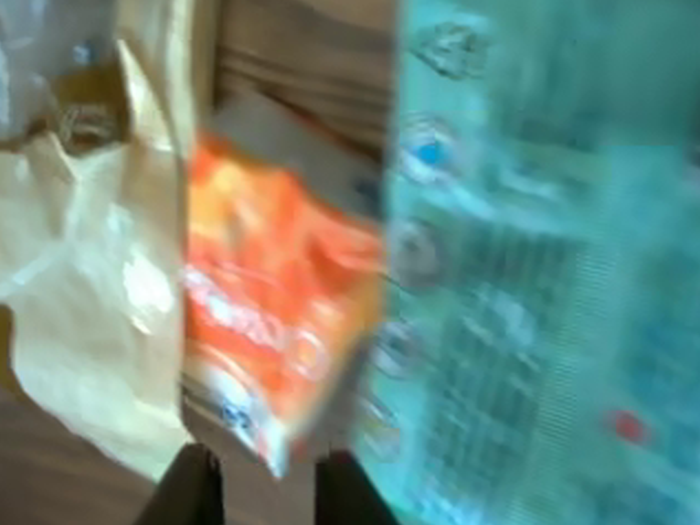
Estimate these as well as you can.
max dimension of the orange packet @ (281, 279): 0.084 m
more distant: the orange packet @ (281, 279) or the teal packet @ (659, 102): the orange packet
